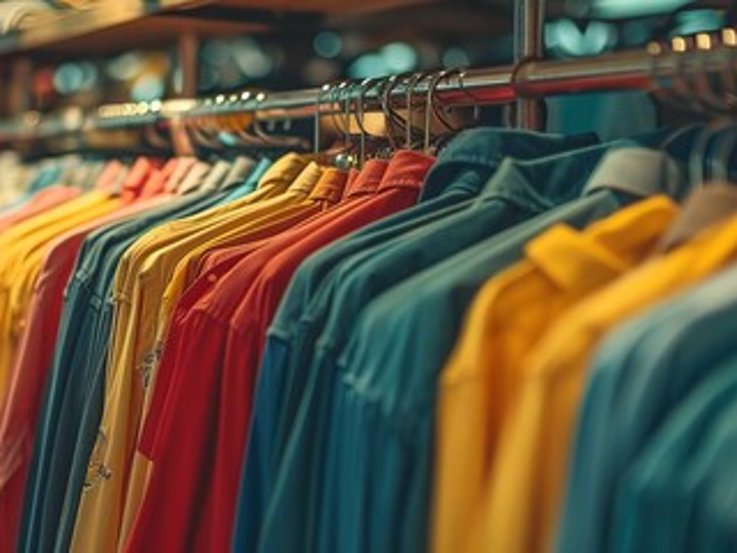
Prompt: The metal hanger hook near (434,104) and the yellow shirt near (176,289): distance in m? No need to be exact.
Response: about 0.4 m

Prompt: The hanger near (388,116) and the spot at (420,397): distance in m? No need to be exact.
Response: about 0.6 m

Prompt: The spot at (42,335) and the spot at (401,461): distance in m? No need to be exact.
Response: about 0.8 m

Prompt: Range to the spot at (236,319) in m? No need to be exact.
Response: about 2.1 m

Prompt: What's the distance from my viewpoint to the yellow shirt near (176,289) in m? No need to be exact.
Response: about 2.3 m

